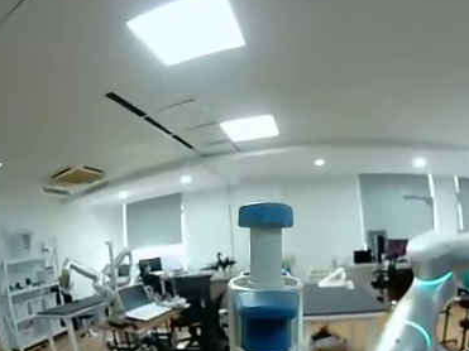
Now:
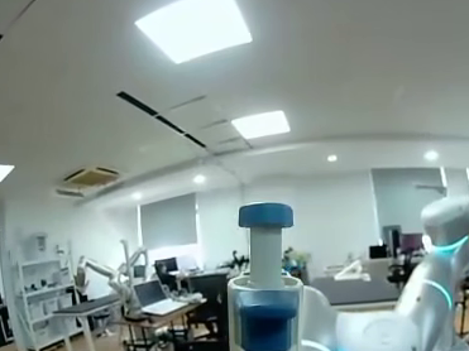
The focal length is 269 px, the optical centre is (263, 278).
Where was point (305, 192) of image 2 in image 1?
[292, 195]
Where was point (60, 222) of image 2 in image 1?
[45, 220]
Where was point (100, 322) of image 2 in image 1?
[84, 322]
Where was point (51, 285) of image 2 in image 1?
[35, 284]
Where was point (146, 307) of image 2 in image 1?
[129, 312]
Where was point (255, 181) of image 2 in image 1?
[242, 182]
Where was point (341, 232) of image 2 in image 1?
[326, 236]
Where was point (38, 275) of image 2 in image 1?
[23, 274]
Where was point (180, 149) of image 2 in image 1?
[167, 150]
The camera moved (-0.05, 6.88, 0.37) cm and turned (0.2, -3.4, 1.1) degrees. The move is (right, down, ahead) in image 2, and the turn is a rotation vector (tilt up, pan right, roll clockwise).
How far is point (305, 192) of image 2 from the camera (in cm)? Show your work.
Match in image 1: (292, 195)
Lens distortion: small
Corrected for the turn = (292, 195) rotated by (-0.2, 3.4, -1.1) degrees = (307, 195)
Shift in y = 195 - 192 = 3 px, too small to triangulate
Estimated depth ~ 505.5 cm
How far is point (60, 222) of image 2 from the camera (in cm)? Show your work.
Match in image 1: (45, 220)
Lens distortion: too large to triangulate
Estimated depth ~ 387.9 cm
